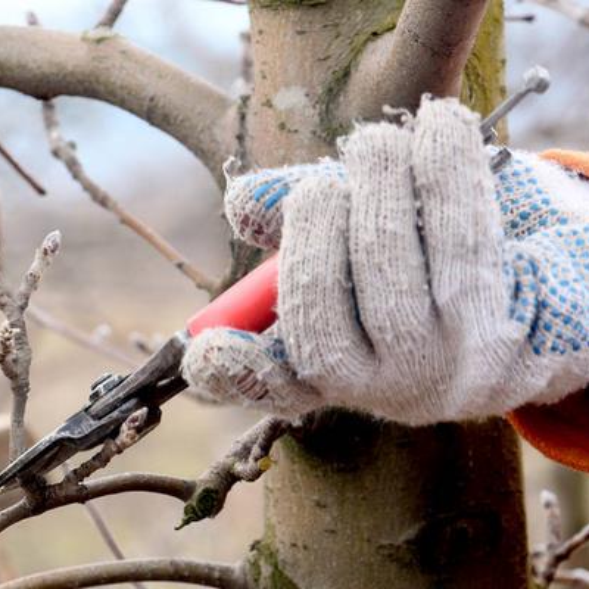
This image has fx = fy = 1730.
Estimate the distance from the camera to the dried twig located at (13, 317). Answer: 513 millimeters
distance the pruning shears located at (167, 360) and the orange handle grip located at (242, 304) Answer: 27 millimeters
